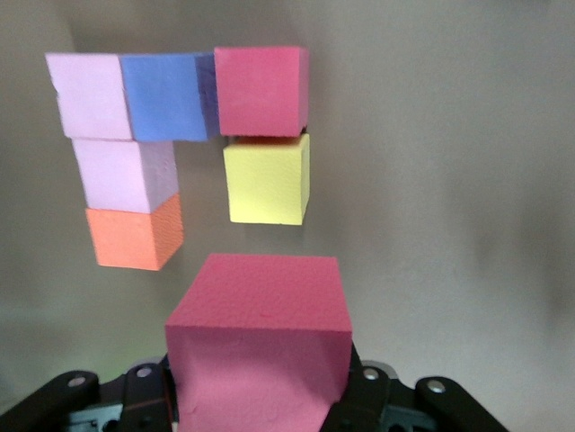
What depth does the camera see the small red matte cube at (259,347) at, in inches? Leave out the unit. 4.3
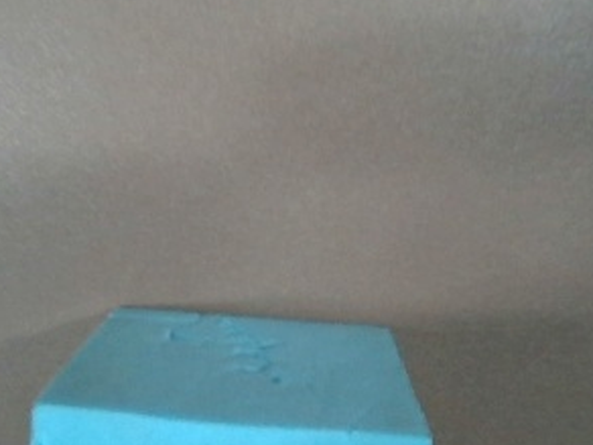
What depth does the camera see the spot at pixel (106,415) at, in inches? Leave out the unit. 4.7
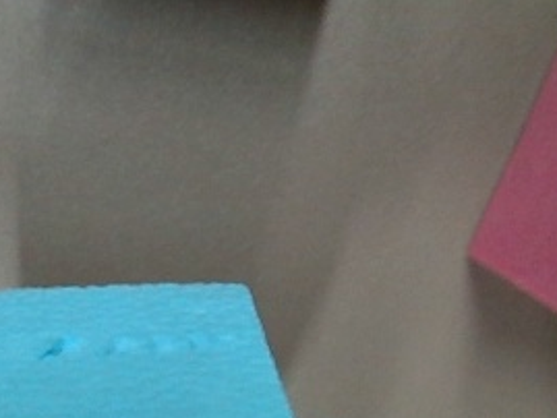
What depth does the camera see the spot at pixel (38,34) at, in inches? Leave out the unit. 6.9
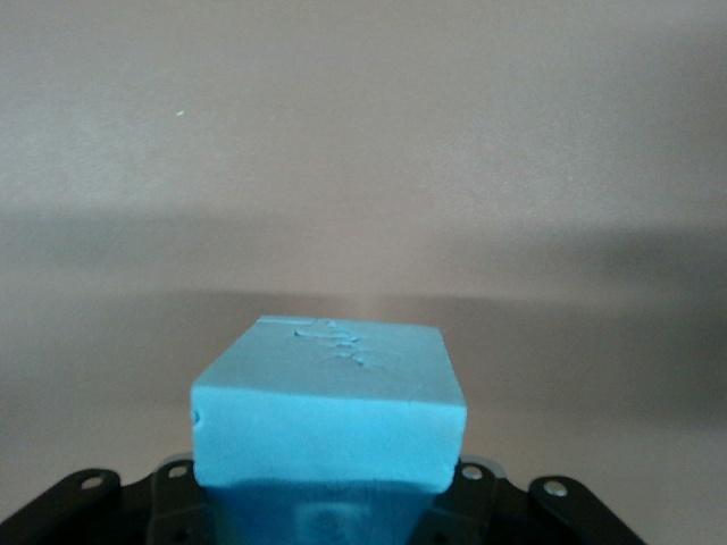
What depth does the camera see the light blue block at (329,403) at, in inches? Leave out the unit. 3.9
